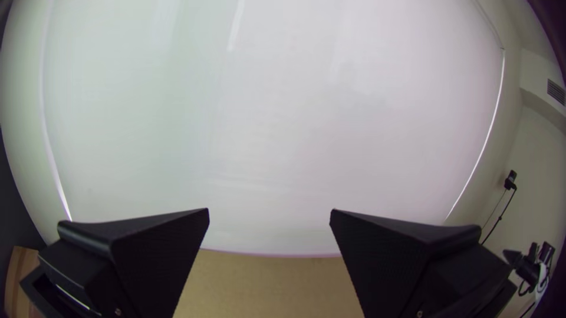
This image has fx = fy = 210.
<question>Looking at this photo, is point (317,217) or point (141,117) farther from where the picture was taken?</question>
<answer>Point (317,217).</answer>
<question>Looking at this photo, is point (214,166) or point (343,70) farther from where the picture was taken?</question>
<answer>Point (214,166).</answer>
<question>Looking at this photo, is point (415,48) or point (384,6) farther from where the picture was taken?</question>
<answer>Point (415,48).</answer>
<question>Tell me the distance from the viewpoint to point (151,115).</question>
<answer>About 40.3 cm.</answer>
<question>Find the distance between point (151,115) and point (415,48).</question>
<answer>About 70.4 cm.</answer>
